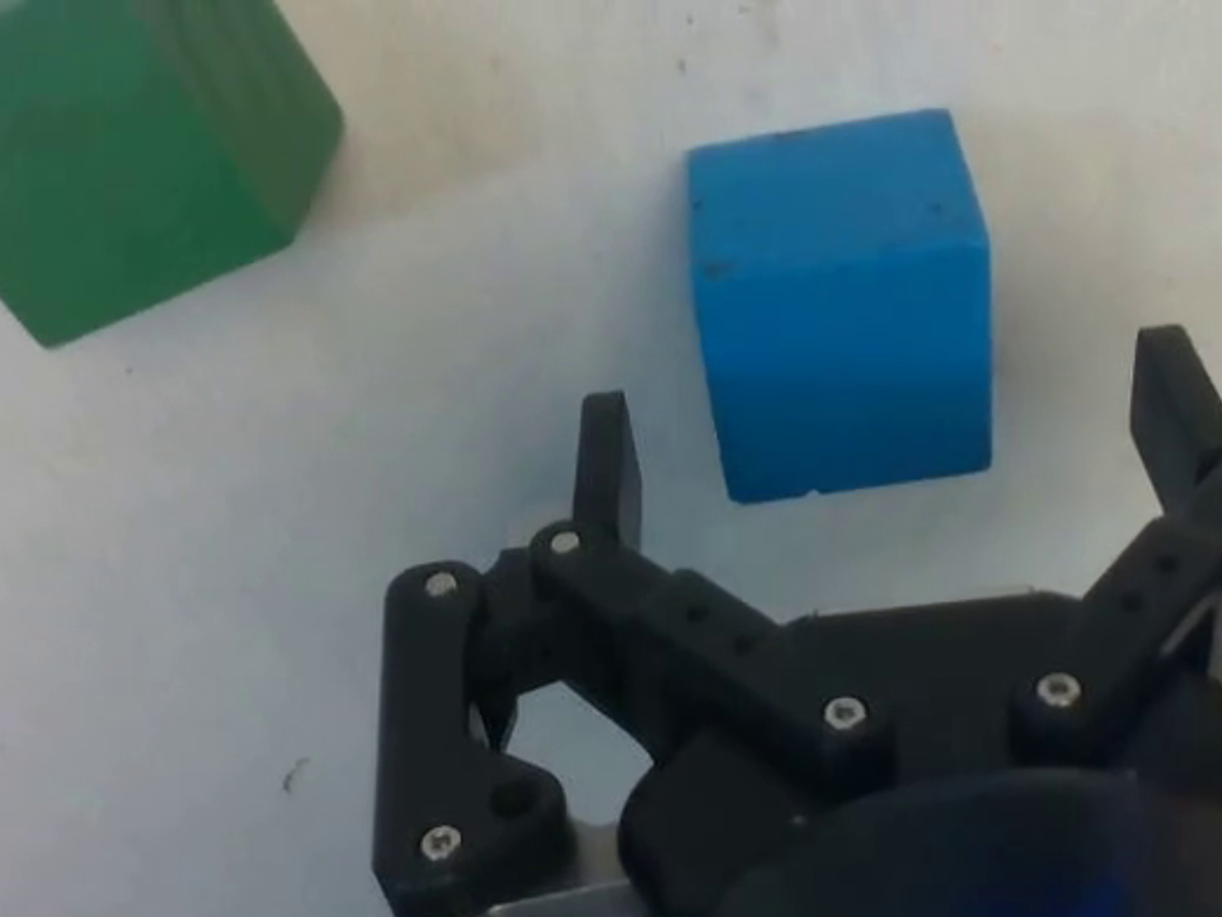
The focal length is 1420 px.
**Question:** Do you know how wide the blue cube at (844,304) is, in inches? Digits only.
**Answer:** 1.9

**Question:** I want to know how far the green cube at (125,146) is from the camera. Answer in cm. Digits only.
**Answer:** 21.7

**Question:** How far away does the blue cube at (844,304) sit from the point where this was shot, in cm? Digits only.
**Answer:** 23.8

